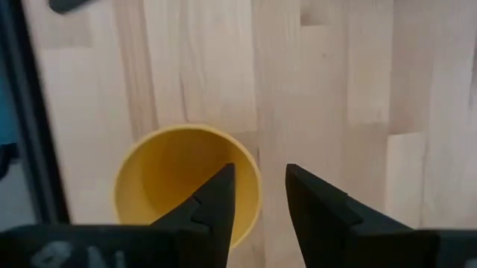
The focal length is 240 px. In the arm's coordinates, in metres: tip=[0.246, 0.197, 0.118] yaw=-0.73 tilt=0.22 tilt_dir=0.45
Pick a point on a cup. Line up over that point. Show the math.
Cup: pixel (171, 179)
Going straight down, the gripper lands at: (238, 133)
Offset right in the picture ≈ -0.058 m
Offset up in the picture ≈ -0.030 m
Picture right, in the arm's axes = (cos(yaw), sin(yaw)) = (cos(-0.73), sin(-0.73)) = (0.745, -0.667)
Picture up, in the arm's axes = (-sin(yaw), cos(yaw)) = (0.667, 0.745)
Move = offset right × picture right + offset up × picture up = -0.058 × (0.745, -0.667) + (-0.030) × (0.667, 0.745) = (-0.063, 0.016) m
Target = tip + move = (0.246, 0.197) + (-0.063, 0.016) = (0.183, 0.213) m
Length of the move = √((-0.063)² + 0.016²) = 0.065 m
Lined up before moving (within 0.02 m)? 0.065 ≥ 0.02, so no
